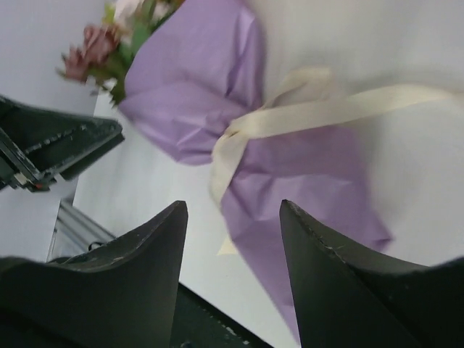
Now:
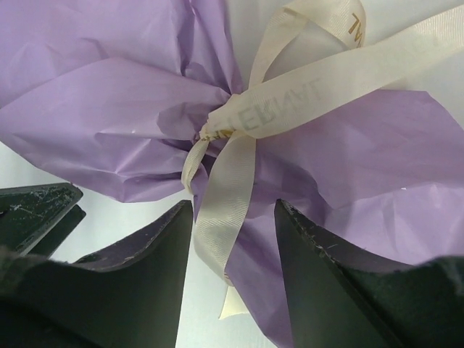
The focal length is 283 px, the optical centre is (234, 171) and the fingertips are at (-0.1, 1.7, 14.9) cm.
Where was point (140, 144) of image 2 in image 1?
[194, 130]
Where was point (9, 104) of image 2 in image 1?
[135, 95]
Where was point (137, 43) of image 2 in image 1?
[206, 75]
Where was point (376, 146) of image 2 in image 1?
[309, 153]
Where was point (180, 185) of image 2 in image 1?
[209, 158]
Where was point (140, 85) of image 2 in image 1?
[201, 98]
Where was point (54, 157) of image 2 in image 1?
[148, 128]
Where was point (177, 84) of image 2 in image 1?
[219, 101]
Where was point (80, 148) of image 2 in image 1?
[162, 126]
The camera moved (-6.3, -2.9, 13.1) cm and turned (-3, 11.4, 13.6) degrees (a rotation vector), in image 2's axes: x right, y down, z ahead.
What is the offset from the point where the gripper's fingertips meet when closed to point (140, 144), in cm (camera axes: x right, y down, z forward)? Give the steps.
In image 1: (194, 130)
Lens distortion: small
With the camera's turn undone = (194, 130) rotated by (3, -11.4, -13.6) degrees = (123, 130)
Parallax in x = 123 − 140 = -17 px
Pixels from centre = 123 − 234 = -111 px
Depth = (focal length × move right − pixels from centre × move ahead) ÷ parallax = (283 × (-6.3) − (-111) × 13.1) ÷ (-17) = (-1782.9 − (-1454.1)) ÷ (-17) = -328.8 ÷ (-17) = 19.3 cm
Right of the camera = (x − centre x) × depth ÷ focal length = (140 − 234) × 19.3 ÷ 283 = -6.4 cm
Down from the camera = (y − centre y) × depth ÷ focal length = (144 − 171) × 19.3 ÷ 283 = -1.8 cm
From the fingertips = (right, down, depth) − fingertips = (-6.4, -1.8, 19.3) − (-0.1, 1.7, 14.9) = (-6.3, -3.5, 4.4) cm
Between the fingers? no
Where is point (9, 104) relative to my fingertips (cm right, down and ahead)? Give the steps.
In image 1: (135, 95)
Lens distortion: small
With the camera's turn undone = (135, 95) rotated by (3, -11.4, -13.6) degrees = (45, 106)
Parallax in x = 45 − 9 = 36 px
Pixels from centre = 45 − 234 = -189 px
Depth = (focal length × move right − pixels from centre × move ahead) ÷ parallax = (283 × (-6.3) − (-189) × 13.1) ÷ 36 = (-1782.9 − (-2475.9)) ÷ 36 = 693 ÷ 36 = 19.2 cm
Right of the camera ≈ -15.4 cm
Down from the camera ≈ -4.6 cm
From the fingertips = (right, down, depth) − fingertips = (-15.4, -4.6, 19.2) − (-0.1, 1.7, 14.9) = (-15.3, -6.3, 4.3) cm
Between the fingers? no
